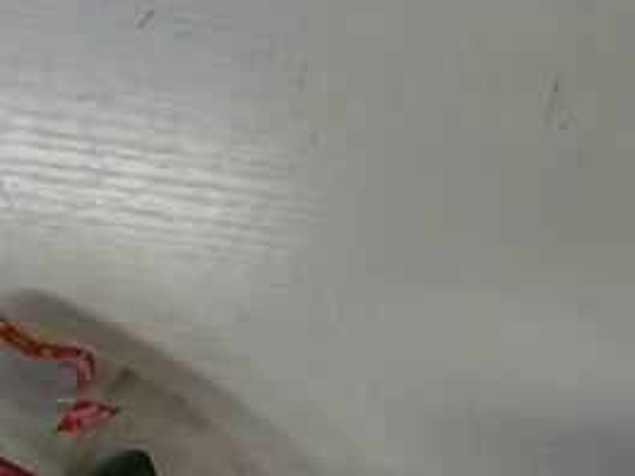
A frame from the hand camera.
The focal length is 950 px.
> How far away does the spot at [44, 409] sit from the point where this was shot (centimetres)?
24.5 centimetres
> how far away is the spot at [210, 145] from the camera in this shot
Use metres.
0.276 metres
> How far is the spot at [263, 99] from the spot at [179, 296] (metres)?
0.060 metres
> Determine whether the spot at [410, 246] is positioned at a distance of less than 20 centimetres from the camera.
nope
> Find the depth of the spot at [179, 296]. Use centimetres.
27.7 centimetres
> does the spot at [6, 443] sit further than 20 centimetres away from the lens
yep
